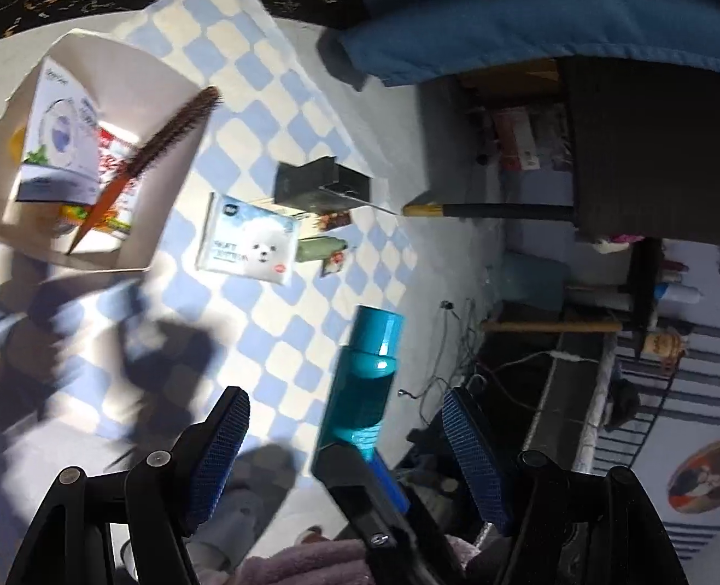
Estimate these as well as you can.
### Which of pixel (513, 238) and pixel (601, 356) is the camera farther from?
A. pixel (513, 238)
B. pixel (601, 356)
A.

### Guess how far pixel (203, 554) is from the lens.
A. 66.0 cm
B. 33.3 cm
B.

### If I'm looking through this camera, how far away is pixel (285, 156)?
A. 47.4 cm
B. 77.4 cm
A.

### How far back from the lens is pixel (395, 74)?
A. 46.6 cm
B. 23.5 cm
A.

